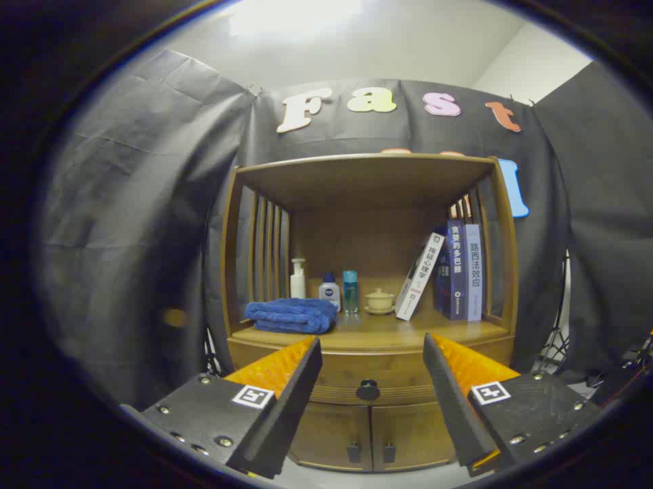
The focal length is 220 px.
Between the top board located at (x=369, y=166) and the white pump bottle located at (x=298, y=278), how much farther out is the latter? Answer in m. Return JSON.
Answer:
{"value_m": 0.231}
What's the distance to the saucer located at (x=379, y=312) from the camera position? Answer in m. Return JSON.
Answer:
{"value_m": 0.551}
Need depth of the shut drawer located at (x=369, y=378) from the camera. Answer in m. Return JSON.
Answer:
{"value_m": 0.298}
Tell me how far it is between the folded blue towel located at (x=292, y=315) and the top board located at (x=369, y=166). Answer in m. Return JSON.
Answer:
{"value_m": 0.368}
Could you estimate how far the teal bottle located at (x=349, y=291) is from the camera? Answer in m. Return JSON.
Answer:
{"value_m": 0.601}
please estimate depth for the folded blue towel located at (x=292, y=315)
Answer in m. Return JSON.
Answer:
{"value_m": 0.415}
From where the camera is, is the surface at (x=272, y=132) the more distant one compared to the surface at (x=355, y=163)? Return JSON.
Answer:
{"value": true}
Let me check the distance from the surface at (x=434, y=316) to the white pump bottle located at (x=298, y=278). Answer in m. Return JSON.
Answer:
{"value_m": 0.393}
